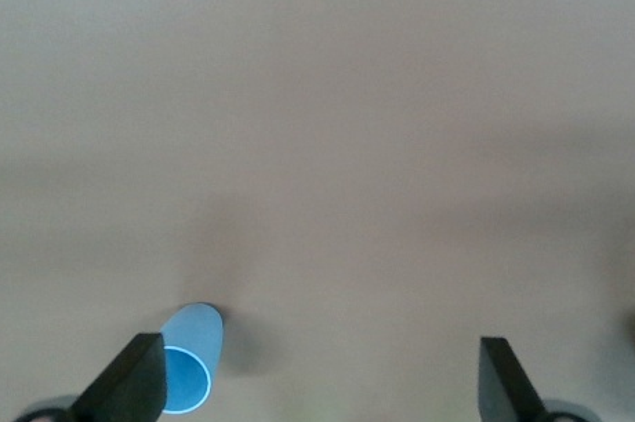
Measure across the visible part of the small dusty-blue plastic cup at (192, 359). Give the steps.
Actual size ≈ 11.7 cm
Endpoints: (192, 304), (192, 410)
Size in pixels = 410 - 304 = 106 px
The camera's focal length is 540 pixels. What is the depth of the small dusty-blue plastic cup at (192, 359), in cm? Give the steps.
Depth = focal length · actual size / size in pixels = 540 · 11.7 / 106 = 59.6 cm
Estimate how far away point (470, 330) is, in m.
0.635
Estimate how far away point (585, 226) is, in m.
0.603
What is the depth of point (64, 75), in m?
0.550
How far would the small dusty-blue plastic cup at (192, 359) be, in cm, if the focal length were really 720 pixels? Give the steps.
Depth = focal length · actual size / size in pixels = 720 · 11.7 / 106 = 79.5 cm
